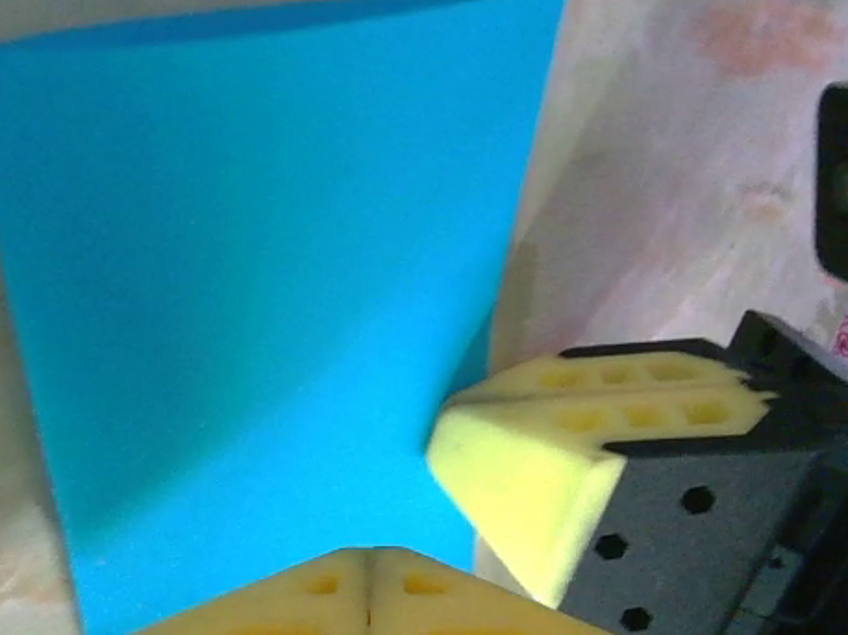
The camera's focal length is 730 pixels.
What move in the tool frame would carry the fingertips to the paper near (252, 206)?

1.6 cm to the left; 3.7 cm up; 2.3 cm forward.

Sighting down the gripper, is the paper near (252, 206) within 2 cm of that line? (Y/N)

N.

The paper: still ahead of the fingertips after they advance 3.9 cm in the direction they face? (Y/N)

N.

